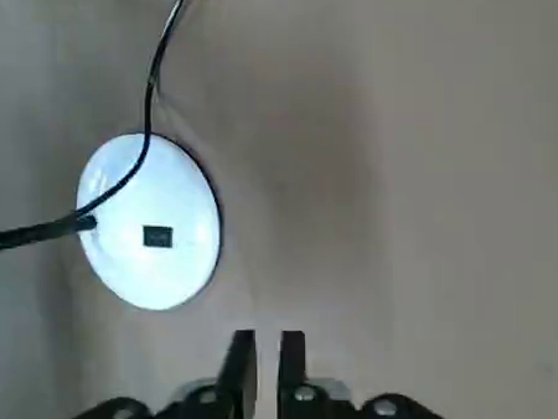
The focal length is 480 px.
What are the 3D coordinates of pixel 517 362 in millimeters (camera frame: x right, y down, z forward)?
(138, 88, 275)

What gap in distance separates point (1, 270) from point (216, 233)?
10.64 inches

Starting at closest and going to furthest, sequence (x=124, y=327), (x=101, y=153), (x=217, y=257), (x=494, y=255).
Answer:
1. (x=494, y=255)
2. (x=217, y=257)
3. (x=101, y=153)
4. (x=124, y=327)

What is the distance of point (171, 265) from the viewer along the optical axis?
1.208 ft

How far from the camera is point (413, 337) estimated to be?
30.2 cm

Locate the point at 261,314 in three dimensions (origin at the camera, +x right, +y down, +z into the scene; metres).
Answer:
(-0.013, 0.075, 0.352)

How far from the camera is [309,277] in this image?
1.077 ft

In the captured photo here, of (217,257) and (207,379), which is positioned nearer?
(217,257)

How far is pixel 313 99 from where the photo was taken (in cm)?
30.4

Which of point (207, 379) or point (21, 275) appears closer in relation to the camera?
point (207, 379)

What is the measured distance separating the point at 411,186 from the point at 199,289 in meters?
0.177

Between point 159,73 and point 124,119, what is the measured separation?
50mm

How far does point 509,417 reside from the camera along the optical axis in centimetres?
28.4

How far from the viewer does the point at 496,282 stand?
0.894 ft

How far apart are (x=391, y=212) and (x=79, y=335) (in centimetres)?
31.5

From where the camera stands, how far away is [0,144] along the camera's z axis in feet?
1.489

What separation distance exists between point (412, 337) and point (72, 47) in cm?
34.2

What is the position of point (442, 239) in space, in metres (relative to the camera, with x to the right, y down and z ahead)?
(0.097, 0.018, 0.282)

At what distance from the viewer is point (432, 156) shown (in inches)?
10.87

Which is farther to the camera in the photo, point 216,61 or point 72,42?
point 72,42

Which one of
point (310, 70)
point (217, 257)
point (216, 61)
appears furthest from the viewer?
point (217, 257)

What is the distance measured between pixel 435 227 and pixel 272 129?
0.404 feet

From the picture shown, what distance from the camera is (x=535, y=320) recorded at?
26.7cm
